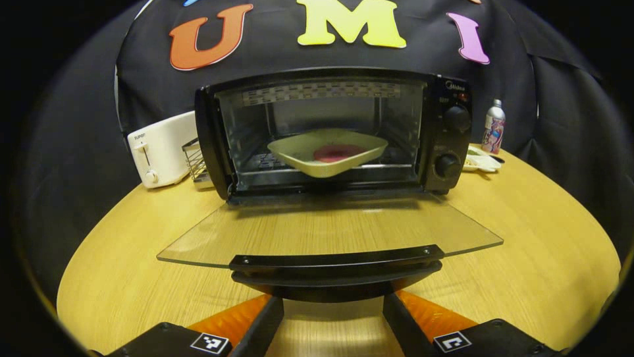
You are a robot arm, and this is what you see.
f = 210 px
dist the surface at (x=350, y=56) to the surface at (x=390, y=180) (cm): 48
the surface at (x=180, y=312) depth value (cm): 12
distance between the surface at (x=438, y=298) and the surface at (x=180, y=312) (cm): 23
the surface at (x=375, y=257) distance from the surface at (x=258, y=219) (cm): 19
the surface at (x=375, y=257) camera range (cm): 9
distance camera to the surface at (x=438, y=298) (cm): 12
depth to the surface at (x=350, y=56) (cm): 51
